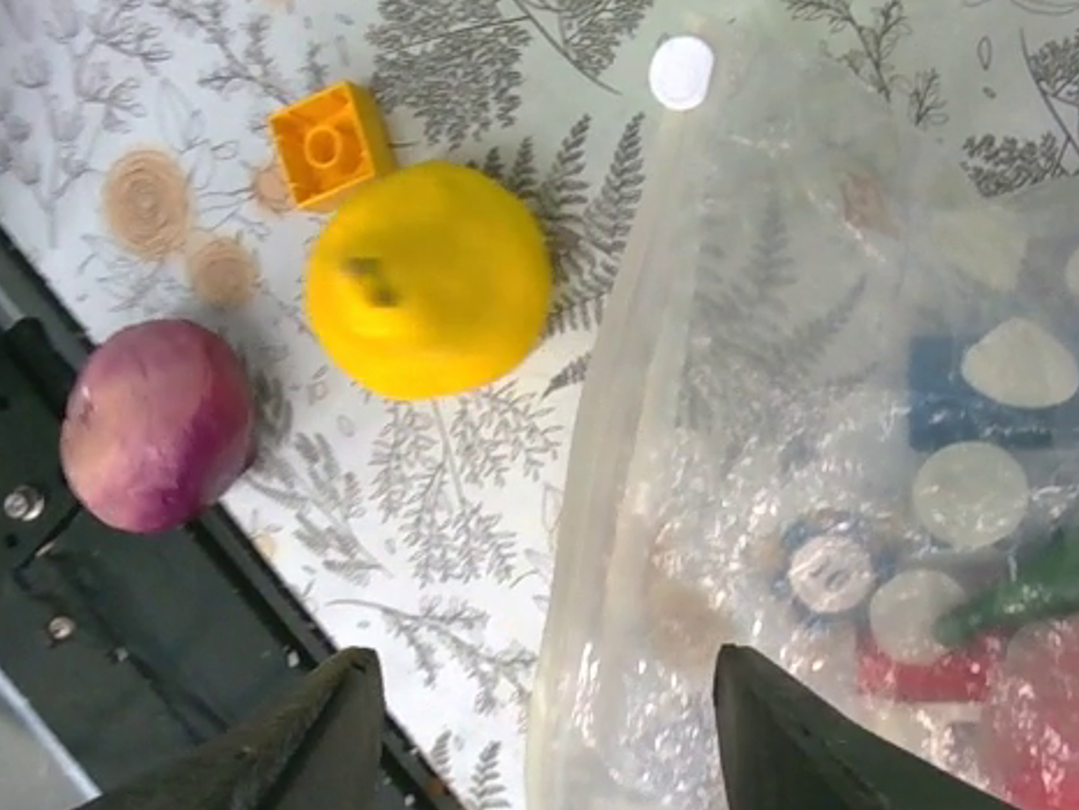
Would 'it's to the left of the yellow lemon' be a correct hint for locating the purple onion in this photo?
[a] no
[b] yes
[b]
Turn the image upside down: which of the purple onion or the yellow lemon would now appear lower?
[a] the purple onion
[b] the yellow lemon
[b]
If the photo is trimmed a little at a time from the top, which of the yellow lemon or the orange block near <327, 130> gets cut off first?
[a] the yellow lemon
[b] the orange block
[b]
